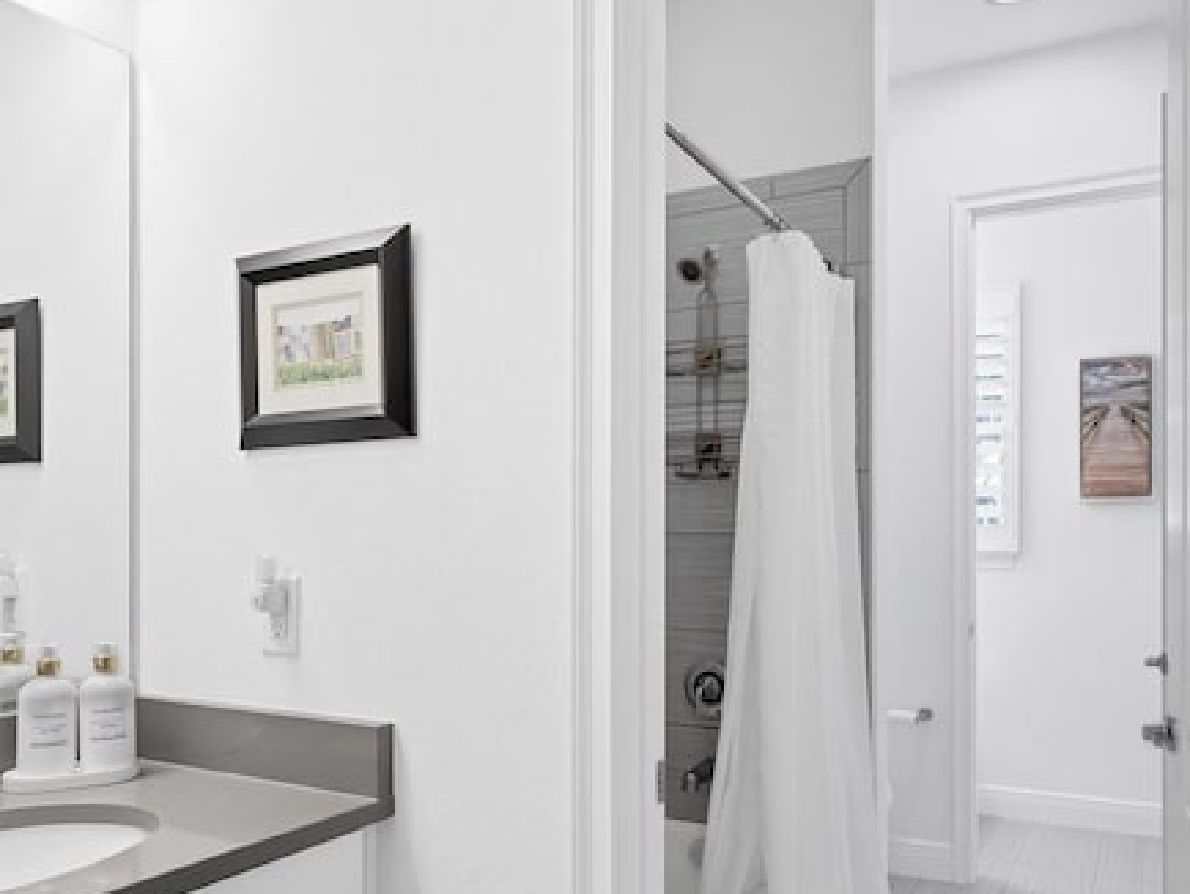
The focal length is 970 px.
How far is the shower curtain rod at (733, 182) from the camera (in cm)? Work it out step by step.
Edge pixels: (664, 125), (785, 231)
True span ~ 36.4 cm
Span in the image = sqrt((785 - 664)**2 + (231 - 125)**2) = 161 px
Distance = focal length * true span / span in the image = 970 * 36.4 / 161 = 219.3 cm
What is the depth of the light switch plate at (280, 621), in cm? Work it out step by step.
Edge pixels: (278, 575), (277, 656)
True span ~ 12.7 cm
Span in the image = sqrt((278 - 277)**2 + (656 - 575)**2) = 81 px
Distance = focal length * true span / span in the image = 970 * 12.7 / 81 = 152.1 cm
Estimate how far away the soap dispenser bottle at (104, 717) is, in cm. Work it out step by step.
Edge pixels: (106, 644), (108, 775)
True span ~ 20.8 cm
Span in the image = sqrt((108 - 106)**2 + (775 - 644)**2) = 131 px
Distance = focal length * true span / span in the image = 970 * 20.8 / 131 = 154.0 cm
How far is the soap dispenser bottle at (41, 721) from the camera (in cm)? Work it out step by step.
Edge pixels: (50, 647), (44, 778)
True span ~ 20.1 cm
Span in the image = sqrt((50 - 44)**2 + (778 - 647)**2) = 131 px
Distance = focal length * true span / span in the image = 970 * 20.1 / 131 = 148.8 cm
